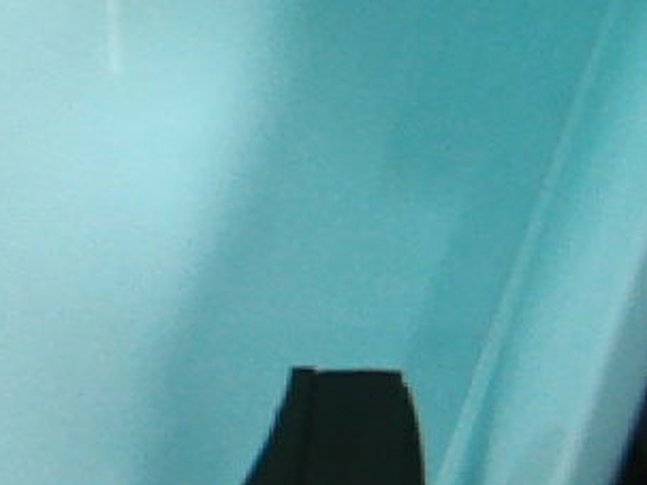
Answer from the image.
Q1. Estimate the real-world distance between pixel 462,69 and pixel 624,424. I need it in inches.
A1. approx. 4 inches

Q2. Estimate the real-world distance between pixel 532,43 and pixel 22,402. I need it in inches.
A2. approx. 4 inches

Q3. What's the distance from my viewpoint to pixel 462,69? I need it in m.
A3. approx. 0.19 meters

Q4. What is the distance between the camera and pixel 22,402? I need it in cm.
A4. approx. 20 centimeters

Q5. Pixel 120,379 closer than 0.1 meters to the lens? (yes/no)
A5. no

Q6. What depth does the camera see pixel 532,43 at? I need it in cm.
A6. approx. 19 centimeters

